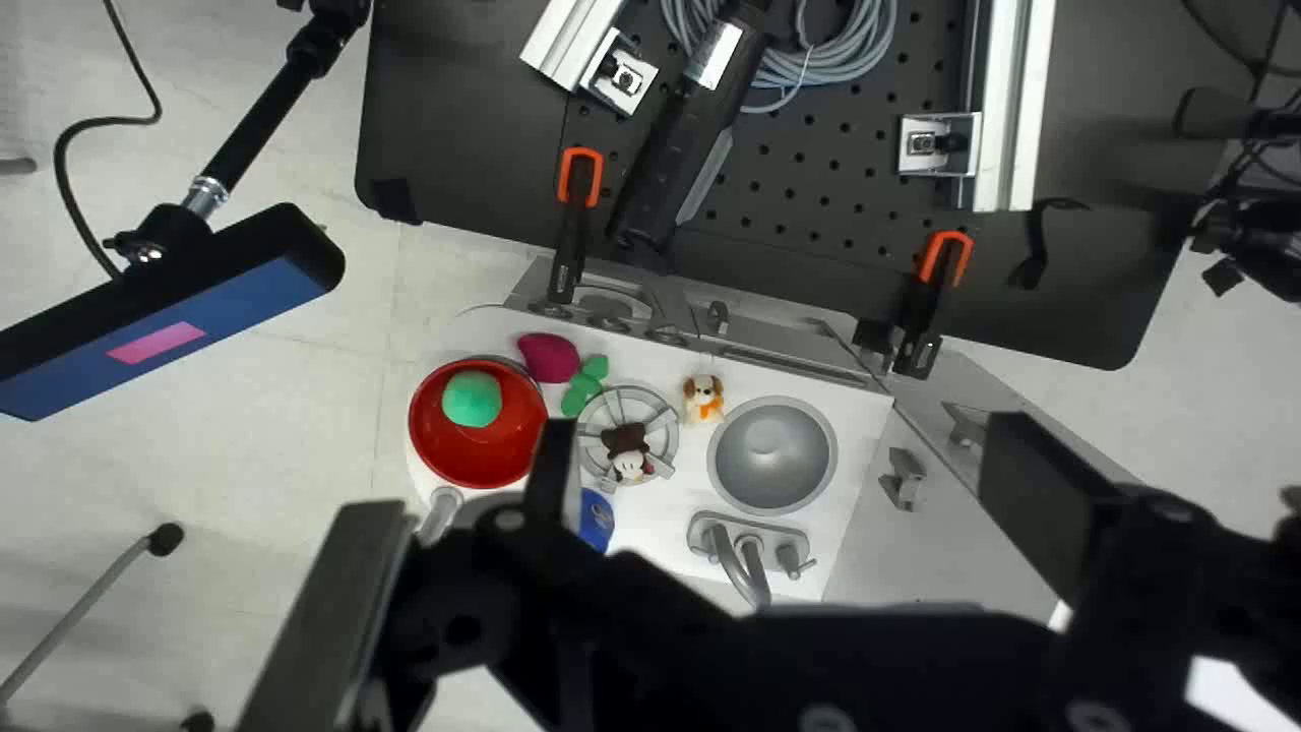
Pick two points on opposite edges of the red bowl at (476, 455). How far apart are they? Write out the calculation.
Real size: about 15.7 cm
Edge pixels: (455, 483), (494, 360)
Apparent size = sqrt((494 - 455)^2 + (483 - 360)^2) = 129 px
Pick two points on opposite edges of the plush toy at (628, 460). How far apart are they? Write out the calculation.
Real size: about 7.0 cm
Edge pixels: (621, 425), (633, 481)
Apparent size = sqrt((633 - 621)^2 + (481 - 425)^2) = 57 px
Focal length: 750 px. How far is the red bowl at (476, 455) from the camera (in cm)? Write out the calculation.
Depth = focal length * real size / apparent size = 750 * 15.7 / 129 = 91.3 cm
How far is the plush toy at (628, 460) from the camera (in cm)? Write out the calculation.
Depth = focal length * real size / apparent size = 750 * 7.0 / 57 = 92.1 cm
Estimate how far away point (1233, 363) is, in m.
1.381
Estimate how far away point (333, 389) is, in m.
1.444
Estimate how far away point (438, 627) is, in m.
0.109
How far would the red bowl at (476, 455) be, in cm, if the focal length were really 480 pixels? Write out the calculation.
Depth = focal length * real size / apparent size = 480 * 15.7 / 129 = 58.4 cm
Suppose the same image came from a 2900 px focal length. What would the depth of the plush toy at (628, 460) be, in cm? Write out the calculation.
Depth = focal length * real size / apparent size = 2900 * 7.0 / 57 = 356.1 cm
